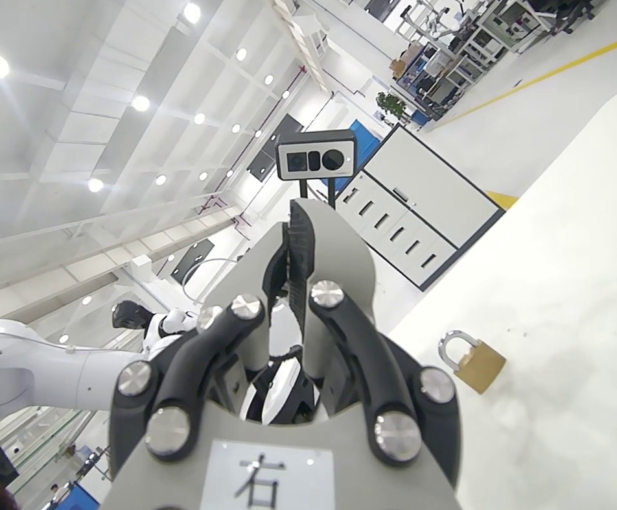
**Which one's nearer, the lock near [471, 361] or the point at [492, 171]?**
the lock near [471, 361]

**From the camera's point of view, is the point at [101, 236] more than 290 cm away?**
yes

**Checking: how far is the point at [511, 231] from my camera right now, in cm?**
approx. 46.9 cm

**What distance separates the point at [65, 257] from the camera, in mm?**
approx. 4368 mm

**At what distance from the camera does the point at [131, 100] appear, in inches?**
approx. 139.9 in

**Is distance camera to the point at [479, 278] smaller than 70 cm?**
yes

